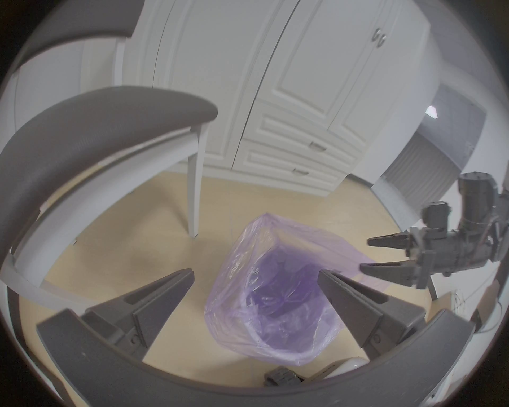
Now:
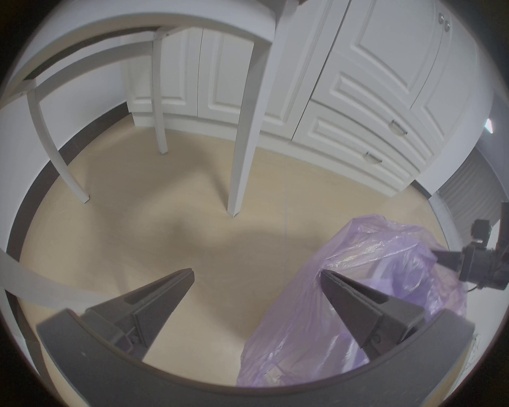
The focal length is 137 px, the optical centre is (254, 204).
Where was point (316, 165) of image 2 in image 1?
[255, 184]
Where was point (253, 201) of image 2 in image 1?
[206, 224]
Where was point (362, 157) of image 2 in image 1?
[291, 172]
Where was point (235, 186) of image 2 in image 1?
[191, 219]
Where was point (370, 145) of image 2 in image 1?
[295, 163]
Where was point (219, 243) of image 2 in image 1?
[187, 258]
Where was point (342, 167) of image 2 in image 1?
[276, 182]
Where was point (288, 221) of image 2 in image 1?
[233, 234]
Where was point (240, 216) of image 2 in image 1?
[198, 237]
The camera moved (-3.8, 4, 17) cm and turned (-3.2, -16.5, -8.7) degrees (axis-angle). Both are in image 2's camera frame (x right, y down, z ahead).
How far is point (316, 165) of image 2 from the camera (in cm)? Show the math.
Match in image 1: (255, 184)
Lens distortion: too large to triangulate
Estimated depth ≈ 61.1 cm
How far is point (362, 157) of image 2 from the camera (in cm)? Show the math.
Match in image 1: (291, 172)
Lens distortion: too large to triangulate
Estimated depth ≈ 51.1 cm
